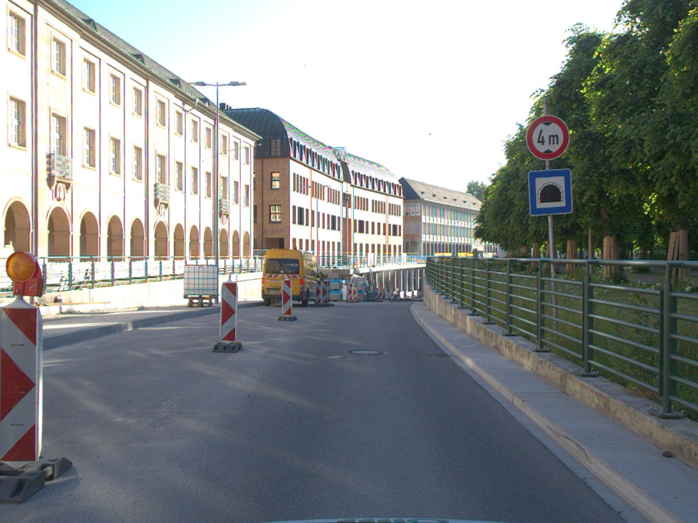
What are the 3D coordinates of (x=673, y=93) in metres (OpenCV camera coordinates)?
(8.01, -3.95, 17.27)

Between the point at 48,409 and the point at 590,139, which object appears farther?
the point at 590,139

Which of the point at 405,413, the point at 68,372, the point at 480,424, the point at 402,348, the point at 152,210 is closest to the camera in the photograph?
the point at 480,424

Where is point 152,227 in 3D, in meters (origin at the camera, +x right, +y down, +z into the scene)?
(-13.32, -2.18, 47.73)

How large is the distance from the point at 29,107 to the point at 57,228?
257 inches

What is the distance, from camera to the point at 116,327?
15.7m

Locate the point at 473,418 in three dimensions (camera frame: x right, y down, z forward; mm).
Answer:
(1255, 1503, 7082)

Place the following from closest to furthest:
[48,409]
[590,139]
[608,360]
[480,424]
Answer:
[48,409]
[480,424]
[608,360]
[590,139]

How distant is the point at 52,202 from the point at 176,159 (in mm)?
18485

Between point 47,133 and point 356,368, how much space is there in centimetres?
2882

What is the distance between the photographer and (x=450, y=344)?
45.6ft

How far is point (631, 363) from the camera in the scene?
689 centimetres

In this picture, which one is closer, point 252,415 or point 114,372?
point 252,415

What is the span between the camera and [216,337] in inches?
592

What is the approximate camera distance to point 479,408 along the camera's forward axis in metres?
7.68

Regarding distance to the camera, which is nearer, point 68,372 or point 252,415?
point 252,415

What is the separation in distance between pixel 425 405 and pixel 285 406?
1.54 metres

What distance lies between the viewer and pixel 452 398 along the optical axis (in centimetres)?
829

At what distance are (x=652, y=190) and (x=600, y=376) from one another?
1621 cm

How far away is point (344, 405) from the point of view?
25.2 ft

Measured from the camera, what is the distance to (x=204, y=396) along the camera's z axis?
8.17 m

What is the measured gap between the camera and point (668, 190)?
22.3m

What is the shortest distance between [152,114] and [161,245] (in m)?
8.93
